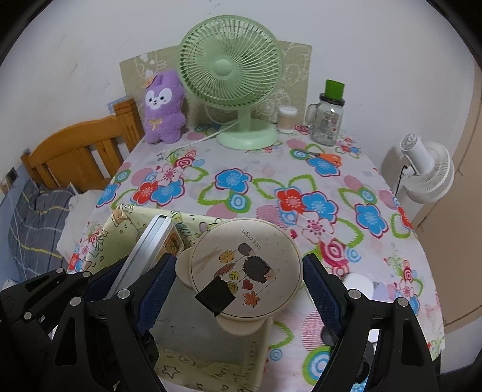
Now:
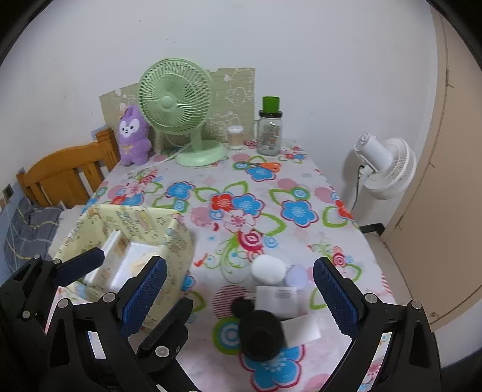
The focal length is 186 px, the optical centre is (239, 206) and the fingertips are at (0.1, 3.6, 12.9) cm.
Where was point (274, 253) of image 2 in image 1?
[358, 269]
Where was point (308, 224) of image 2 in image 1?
[381, 234]
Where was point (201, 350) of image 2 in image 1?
[289, 386]
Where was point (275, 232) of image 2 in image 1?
[355, 243]
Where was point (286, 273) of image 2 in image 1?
[373, 293]
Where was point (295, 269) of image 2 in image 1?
[379, 288]
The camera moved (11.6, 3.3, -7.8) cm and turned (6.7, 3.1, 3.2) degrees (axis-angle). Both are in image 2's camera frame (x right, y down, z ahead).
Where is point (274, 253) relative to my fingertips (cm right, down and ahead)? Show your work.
Same point in image 1: (358, 269)
Lens distortion: too large to triangulate
Depth ≈ 30.6 cm
Right of the camera ≈ 6.0 cm
Down from the camera ≈ 8.0 cm
From the fingertips = (right, down, depth) - fingertips = (6.0, 8.0, 30.6) - (0.1, 3.6, 12.9) = (5.9, 4.4, 17.7) cm
Between the fingers? no
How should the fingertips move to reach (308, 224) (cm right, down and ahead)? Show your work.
Same point in image 1: (381, 234)
Lens distortion: too large to triangulate
Depth ≈ 35.4 cm
Right of the camera ≈ 14.0 cm
Down from the camera ≈ 3.6 cm
From the fingertips = (right, down, depth) - fingertips = (14.0, 3.6, 35.4) - (0.1, 3.6, 12.9) = (13.9, 0.0, 22.5) cm
Between the fingers? no
